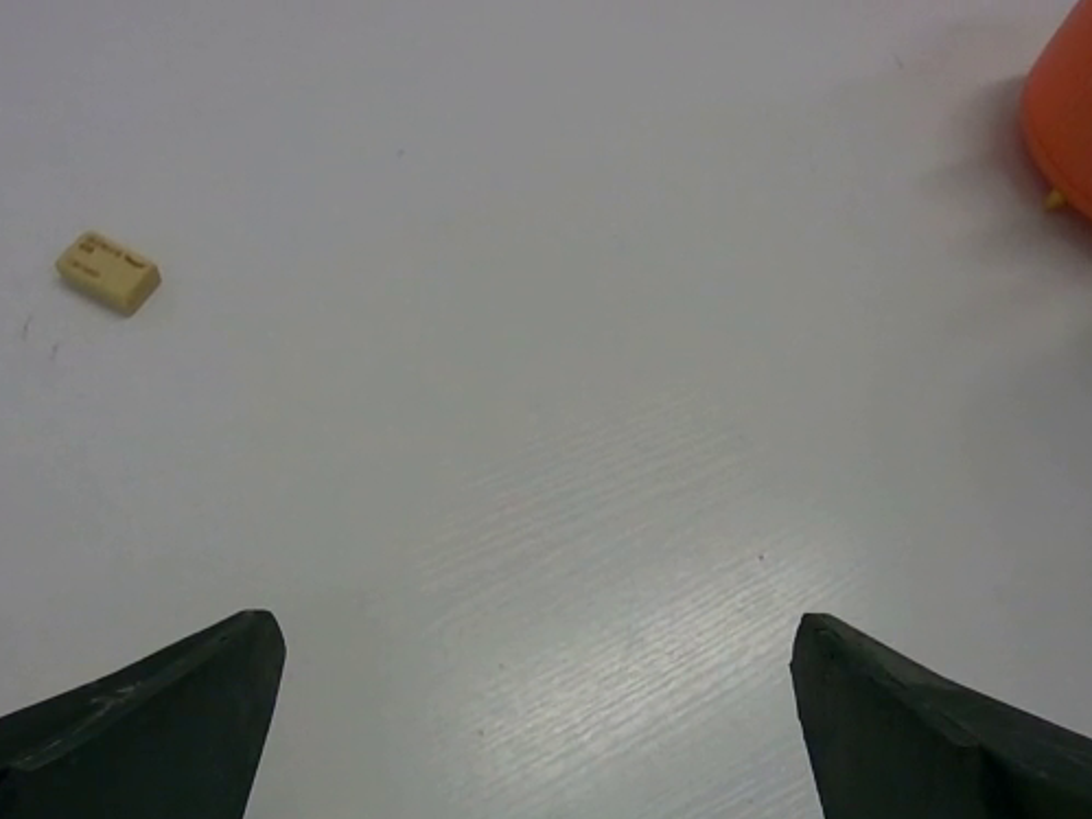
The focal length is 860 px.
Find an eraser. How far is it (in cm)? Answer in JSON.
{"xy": [95, 266], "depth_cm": 34.0}
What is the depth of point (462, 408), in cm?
35.7
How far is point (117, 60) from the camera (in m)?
0.392
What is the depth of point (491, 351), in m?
0.369
